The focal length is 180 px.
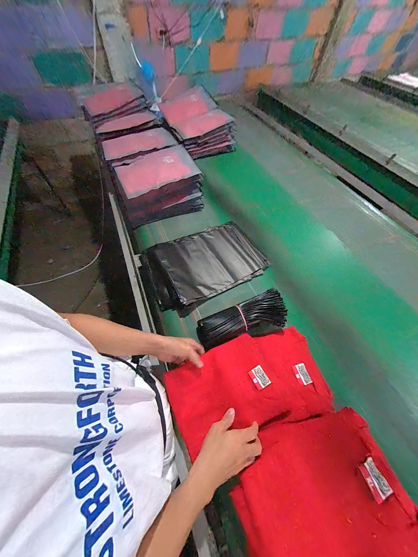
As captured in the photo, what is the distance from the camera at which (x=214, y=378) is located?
1.637 feet

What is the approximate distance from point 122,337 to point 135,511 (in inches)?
11.00

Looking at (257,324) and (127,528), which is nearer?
(127,528)

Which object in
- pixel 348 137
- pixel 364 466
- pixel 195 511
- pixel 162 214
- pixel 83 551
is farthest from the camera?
pixel 348 137

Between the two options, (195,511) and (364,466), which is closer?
(195,511)

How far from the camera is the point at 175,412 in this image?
46.9cm

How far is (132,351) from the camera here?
1.461 ft

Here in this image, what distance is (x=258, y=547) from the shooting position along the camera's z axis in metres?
0.374

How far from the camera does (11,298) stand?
0.726 feet

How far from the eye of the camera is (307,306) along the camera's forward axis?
83.0 cm

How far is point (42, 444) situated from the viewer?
0.579 feet

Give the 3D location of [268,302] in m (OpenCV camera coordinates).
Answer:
(0.185, 0.073, 0.569)

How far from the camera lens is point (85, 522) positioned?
0.183 m

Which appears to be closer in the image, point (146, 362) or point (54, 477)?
point (54, 477)

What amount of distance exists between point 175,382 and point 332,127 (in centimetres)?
139.0

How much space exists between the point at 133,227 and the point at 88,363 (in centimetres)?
70.2

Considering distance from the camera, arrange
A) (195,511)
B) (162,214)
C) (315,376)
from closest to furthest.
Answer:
(195,511) → (315,376) → (162,214)

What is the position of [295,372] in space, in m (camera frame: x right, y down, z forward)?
(0.240, 0.262, 0.512)

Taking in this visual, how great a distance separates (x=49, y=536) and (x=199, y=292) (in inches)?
20.96

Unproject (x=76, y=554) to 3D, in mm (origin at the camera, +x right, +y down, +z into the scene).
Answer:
(-120, 249, 166)

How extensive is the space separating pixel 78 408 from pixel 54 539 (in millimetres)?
95

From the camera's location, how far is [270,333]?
566 mm

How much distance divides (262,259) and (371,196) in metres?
0.612
